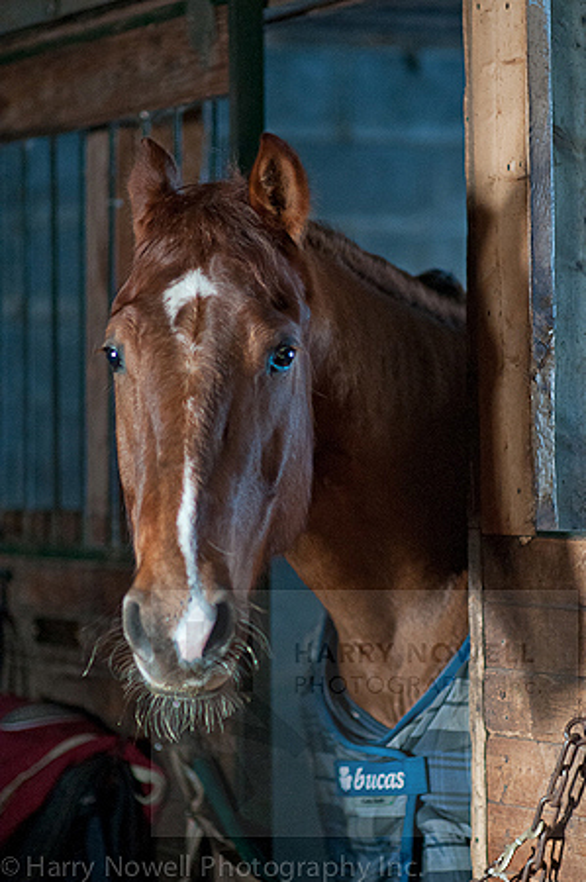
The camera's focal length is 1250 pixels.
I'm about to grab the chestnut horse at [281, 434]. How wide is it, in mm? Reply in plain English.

The breadth of the chestnut horse at [281, 434] is about 442 millimetres.

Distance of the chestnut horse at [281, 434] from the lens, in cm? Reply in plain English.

Seen from the camera, the chestnut horse at [281, 434] lies at a depth of 156.3 centimetres.

